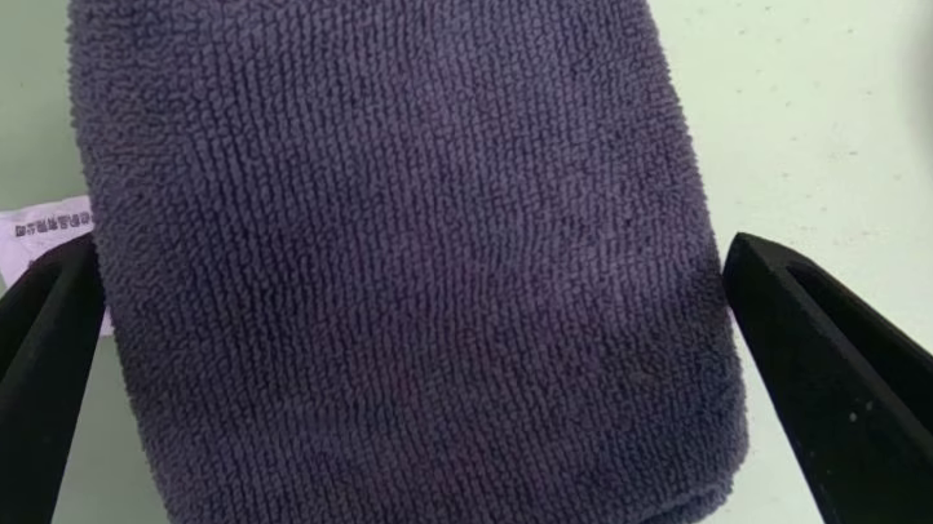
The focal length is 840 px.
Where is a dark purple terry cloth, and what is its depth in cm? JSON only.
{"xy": [406, 232], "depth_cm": 10.4}
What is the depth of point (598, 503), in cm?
11.2
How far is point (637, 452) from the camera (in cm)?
11.3
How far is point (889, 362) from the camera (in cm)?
9.2
